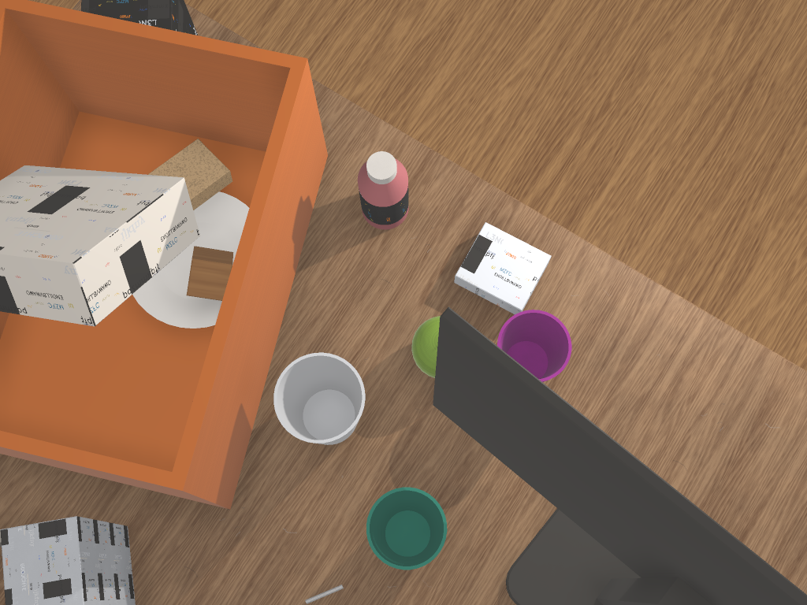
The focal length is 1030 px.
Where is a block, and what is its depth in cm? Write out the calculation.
Location: (209, 272)
Opposite edges: (206, 297), (214, 249)
Size in pixels = √((214 - 206)² + (297 - 249)²) = 49 px
Real size ≈ 5.1 cm
Depth = focal length · real size / size in pixels = 1030 · 5.1 / 49 = 107.2 cm
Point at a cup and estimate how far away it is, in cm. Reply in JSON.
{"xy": [319, 399], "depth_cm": 107.3}
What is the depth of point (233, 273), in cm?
88.4
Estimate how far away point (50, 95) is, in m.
1.086
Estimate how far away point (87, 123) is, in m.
1.161
